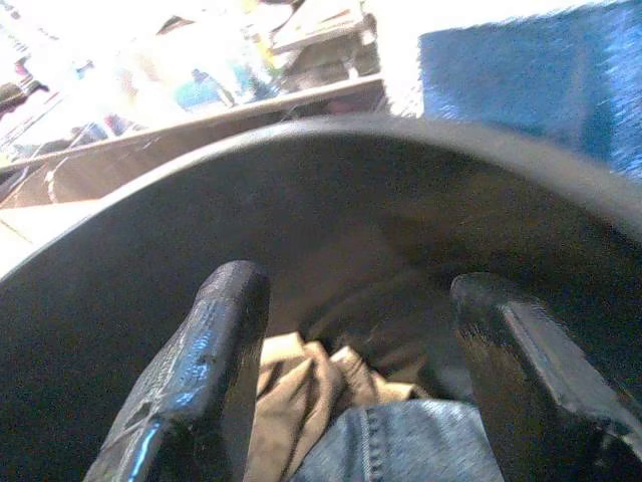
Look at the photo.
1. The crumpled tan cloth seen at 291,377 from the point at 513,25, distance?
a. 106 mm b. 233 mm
b
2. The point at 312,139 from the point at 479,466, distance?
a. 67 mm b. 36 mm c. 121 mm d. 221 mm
d
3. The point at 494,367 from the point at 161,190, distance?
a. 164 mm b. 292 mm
a
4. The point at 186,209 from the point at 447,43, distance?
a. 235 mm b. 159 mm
b
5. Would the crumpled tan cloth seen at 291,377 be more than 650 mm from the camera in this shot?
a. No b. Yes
a
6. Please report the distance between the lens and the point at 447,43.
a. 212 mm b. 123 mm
a
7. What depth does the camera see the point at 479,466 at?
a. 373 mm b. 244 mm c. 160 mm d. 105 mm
b
